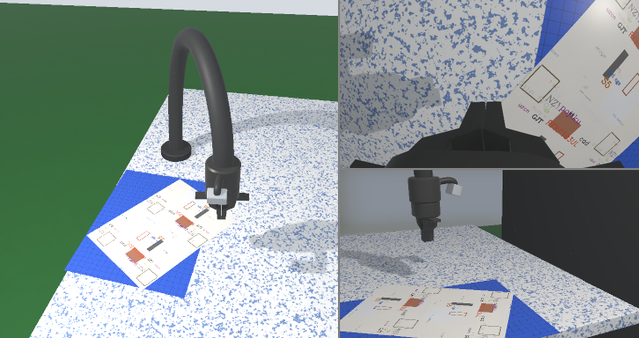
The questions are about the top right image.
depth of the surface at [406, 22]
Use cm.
19.0
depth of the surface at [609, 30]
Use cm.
17.6
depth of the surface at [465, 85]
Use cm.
21.2
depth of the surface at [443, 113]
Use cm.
22.7
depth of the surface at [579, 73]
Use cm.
19.7
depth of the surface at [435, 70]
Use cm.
20.8
